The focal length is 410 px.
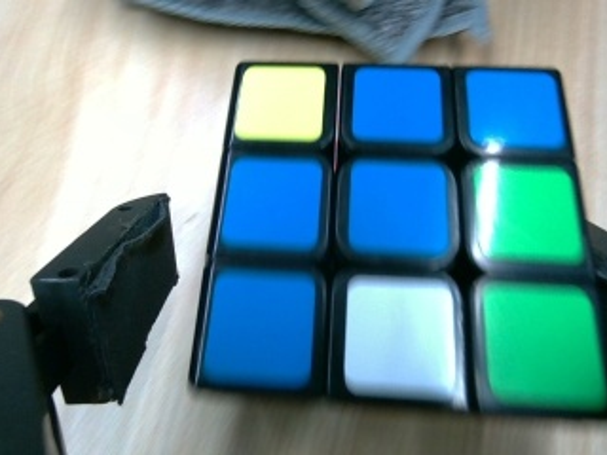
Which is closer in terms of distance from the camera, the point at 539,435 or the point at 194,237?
the point at 539,435

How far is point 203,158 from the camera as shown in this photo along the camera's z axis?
13.3 cm

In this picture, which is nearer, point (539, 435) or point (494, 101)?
point (494, 101)

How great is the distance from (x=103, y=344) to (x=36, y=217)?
3.45 inches

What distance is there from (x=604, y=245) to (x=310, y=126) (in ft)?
0.17

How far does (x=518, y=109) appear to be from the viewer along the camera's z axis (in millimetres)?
62

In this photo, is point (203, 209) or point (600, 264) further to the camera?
point (203, 209)

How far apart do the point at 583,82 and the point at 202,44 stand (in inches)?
5.18

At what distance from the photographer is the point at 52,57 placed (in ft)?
0.50

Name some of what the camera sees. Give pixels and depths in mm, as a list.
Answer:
- puzzle cube (399,228): 56 mm

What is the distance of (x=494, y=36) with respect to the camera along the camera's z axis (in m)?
0.14

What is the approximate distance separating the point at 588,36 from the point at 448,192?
13.0 centimetres

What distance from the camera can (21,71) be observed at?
15.1 centimetres

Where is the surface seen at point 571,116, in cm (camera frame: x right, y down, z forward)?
(8.5, -3.5, 13.0)

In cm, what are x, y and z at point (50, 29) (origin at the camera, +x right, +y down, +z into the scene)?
(-9.8, -7.7, 15.8)

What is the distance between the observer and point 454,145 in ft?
0.20

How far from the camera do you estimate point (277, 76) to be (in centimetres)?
6.7

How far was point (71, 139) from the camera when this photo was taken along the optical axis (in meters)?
0.14
